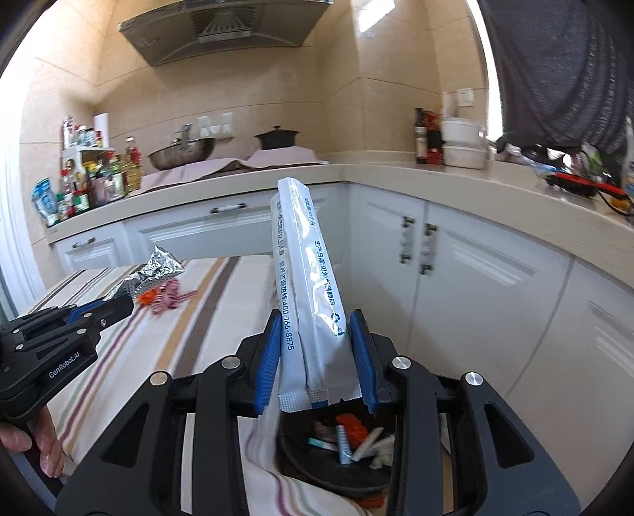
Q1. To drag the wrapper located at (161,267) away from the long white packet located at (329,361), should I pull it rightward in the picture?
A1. No.

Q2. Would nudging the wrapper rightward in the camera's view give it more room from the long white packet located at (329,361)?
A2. No.

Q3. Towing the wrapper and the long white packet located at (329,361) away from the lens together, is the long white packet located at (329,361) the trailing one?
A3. Yes.

